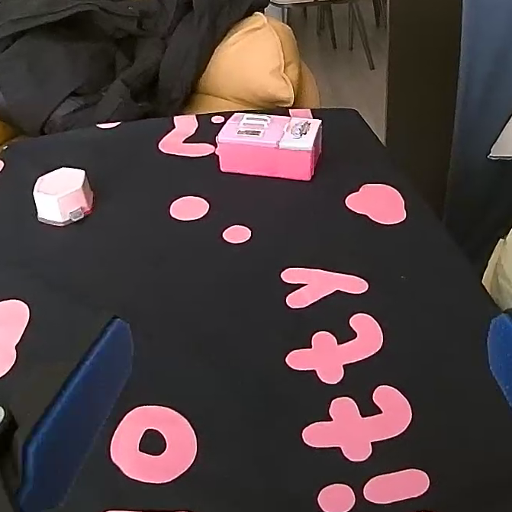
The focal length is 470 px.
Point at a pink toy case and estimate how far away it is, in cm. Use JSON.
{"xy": [256, 143], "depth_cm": 51.3}
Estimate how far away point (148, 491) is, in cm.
22.6
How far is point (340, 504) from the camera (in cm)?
22.7
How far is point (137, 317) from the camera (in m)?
0.348
